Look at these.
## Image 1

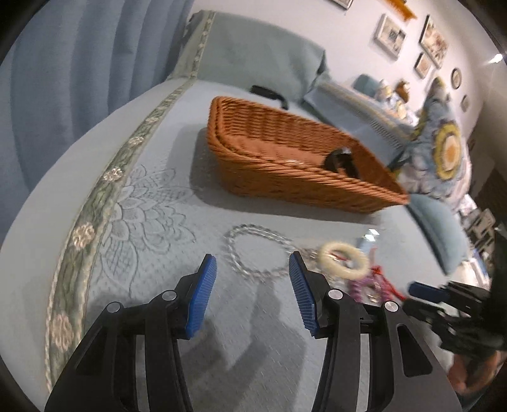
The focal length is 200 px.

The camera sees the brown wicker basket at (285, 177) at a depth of 15.9 cm.
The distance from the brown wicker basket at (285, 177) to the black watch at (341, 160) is 15.1 cm.
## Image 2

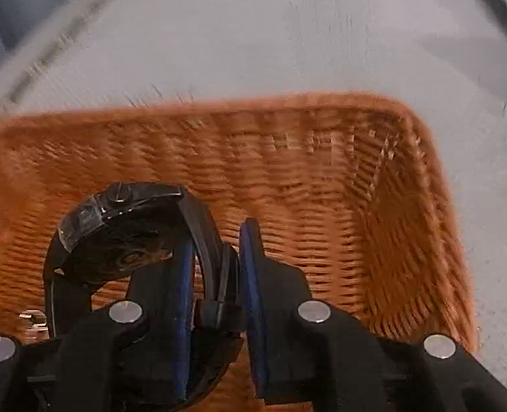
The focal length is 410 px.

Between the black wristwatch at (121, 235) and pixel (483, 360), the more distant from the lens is pixel (483, 360).
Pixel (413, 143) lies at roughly 18.9 cm from the camera.
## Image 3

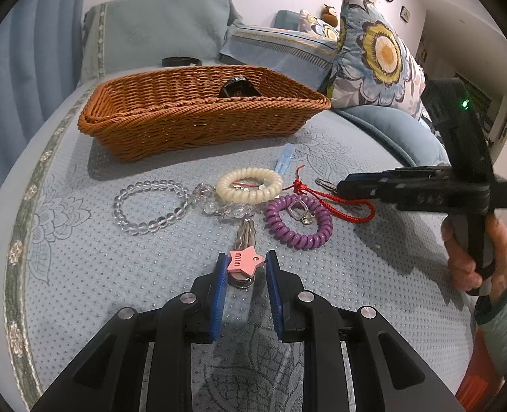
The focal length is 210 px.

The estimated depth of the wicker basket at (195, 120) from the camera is 17.4 cm.
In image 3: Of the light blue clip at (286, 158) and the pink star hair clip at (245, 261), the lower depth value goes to the pink star hair clip.
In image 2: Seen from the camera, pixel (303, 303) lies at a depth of 8.7 cm.
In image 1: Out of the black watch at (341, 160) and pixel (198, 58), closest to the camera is the black watch at (341, 160).
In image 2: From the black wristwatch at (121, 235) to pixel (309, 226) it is 13.7 cm.
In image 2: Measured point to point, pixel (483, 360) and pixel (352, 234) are 10.5 cm apart.
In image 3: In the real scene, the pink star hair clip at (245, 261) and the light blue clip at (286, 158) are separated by 13.9 cm, point to point.
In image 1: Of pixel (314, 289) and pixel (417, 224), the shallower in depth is pixel (314, 289).
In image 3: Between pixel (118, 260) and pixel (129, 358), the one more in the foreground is pixel (129, 358).
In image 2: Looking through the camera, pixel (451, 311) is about 13.5 cm away.
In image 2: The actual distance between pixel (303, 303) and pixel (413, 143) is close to 13.2 cm.
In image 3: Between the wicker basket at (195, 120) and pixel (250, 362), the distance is 19.3 cm.
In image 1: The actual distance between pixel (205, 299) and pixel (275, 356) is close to 6.8 cm.
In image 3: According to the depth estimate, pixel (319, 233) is 15.4 cm from the camera.
